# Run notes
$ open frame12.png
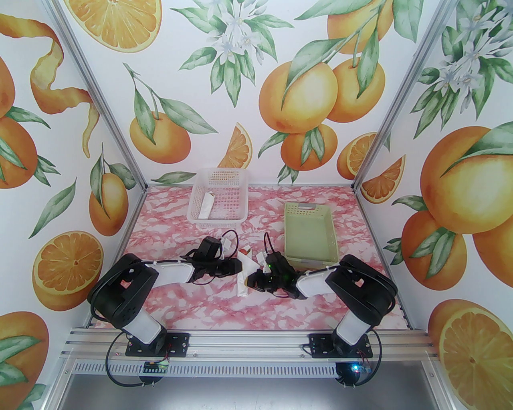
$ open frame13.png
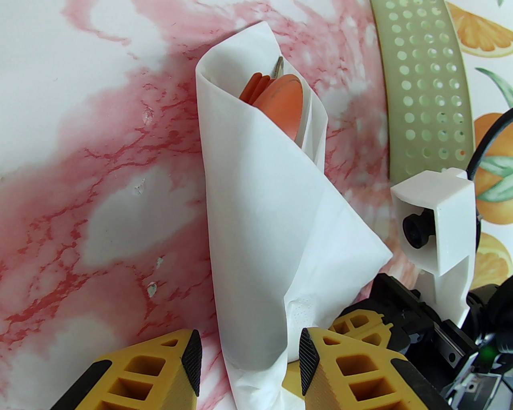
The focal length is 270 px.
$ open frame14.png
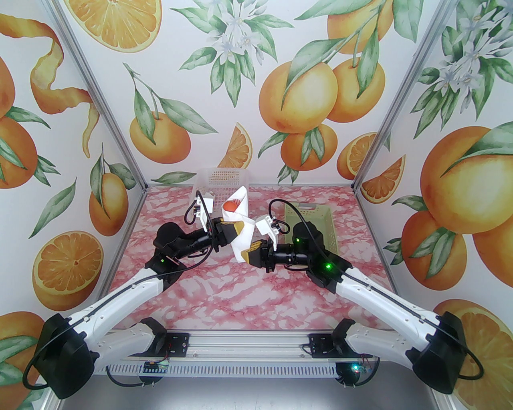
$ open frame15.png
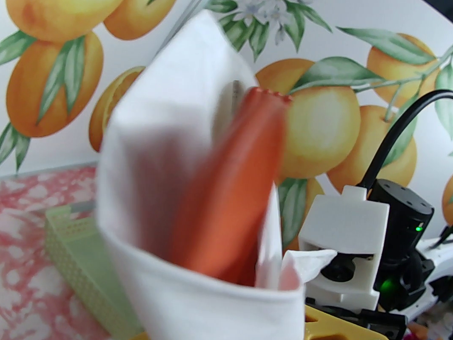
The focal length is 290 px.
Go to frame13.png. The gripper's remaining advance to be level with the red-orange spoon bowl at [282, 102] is two centimetres.
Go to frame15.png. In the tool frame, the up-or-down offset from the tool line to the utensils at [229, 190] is five centimetres up.
